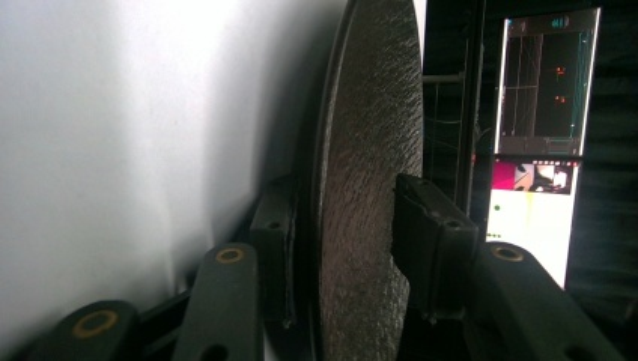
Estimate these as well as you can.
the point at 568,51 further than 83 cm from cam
yes
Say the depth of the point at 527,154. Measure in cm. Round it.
146
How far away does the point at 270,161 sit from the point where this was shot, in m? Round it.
0.10
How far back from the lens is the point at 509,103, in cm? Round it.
146
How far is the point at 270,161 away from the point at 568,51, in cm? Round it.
172
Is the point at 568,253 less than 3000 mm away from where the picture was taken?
yes
